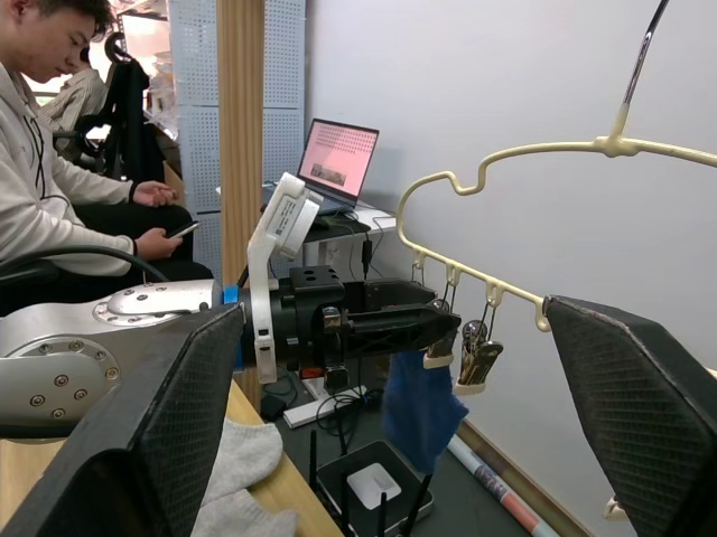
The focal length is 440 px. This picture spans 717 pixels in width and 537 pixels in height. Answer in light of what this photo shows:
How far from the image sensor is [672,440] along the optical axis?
64mm

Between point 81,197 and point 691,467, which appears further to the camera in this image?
point 81,197

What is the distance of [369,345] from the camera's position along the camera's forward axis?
0.853 ft

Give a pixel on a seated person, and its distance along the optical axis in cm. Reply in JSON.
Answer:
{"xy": [56, 168], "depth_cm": 102.8}

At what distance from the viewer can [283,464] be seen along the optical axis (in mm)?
456

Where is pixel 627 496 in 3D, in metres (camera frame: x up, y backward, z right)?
(-0.039, -0.074, 0.046)

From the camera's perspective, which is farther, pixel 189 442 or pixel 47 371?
pixel 47 371

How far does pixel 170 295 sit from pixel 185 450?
0.186 meters

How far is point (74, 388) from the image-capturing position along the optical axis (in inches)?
8.36

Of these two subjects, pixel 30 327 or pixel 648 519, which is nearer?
pixel 648 519

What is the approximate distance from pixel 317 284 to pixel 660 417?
0.197 m

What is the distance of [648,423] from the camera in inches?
2.72

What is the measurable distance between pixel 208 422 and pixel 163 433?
0.019 meters

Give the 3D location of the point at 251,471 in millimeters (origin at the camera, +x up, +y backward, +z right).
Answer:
(-206, -438, -108)

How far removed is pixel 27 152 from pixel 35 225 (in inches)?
6.73

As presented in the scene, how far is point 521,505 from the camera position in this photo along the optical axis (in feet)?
4.197

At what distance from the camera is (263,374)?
0.805 feet

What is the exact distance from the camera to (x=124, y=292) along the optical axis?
0.245 meters
